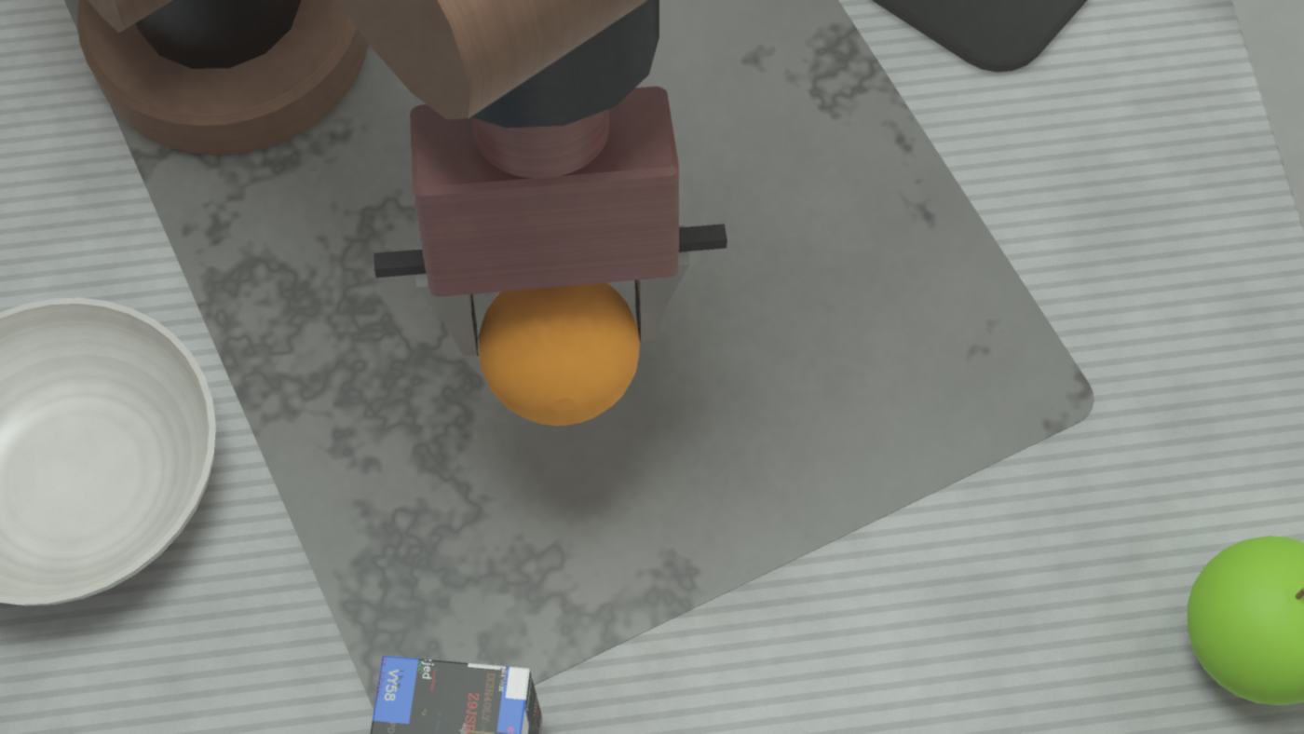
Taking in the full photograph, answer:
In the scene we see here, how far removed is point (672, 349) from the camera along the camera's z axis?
863mm

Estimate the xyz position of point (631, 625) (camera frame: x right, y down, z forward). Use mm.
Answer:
(-9, 115, 806)

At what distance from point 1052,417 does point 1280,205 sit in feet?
0.546

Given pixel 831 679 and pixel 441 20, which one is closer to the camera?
pixel 441 20

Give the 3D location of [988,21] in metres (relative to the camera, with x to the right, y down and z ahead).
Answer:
(0.172, -0.176, 0.927)

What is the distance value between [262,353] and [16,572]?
0.149 m

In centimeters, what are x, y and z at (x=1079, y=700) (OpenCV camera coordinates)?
(18.6, 14.5, 79.1)

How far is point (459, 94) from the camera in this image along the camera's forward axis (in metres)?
0.538

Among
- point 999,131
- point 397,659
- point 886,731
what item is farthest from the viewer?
point 999,131

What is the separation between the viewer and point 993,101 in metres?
0.920

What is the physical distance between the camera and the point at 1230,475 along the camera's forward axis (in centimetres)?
83.4

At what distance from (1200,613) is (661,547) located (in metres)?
0.234

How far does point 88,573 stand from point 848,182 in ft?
1.324

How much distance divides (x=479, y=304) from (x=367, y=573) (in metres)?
0.142

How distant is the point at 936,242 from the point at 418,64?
0.391 m

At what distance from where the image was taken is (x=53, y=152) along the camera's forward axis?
913 mm

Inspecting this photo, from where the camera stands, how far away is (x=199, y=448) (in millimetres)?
821

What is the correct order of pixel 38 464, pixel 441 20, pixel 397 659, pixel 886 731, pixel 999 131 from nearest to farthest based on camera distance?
1. pixel 441 20
2. pixel 397 659
3. pixel 886 731
4. pixel 38 464
5. pixel 999 131

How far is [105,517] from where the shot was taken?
0.827 m

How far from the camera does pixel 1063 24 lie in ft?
3.051

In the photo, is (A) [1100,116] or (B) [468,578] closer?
(B) [468,578]

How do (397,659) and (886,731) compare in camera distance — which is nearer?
(397,659)

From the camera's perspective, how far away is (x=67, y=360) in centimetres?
84.8
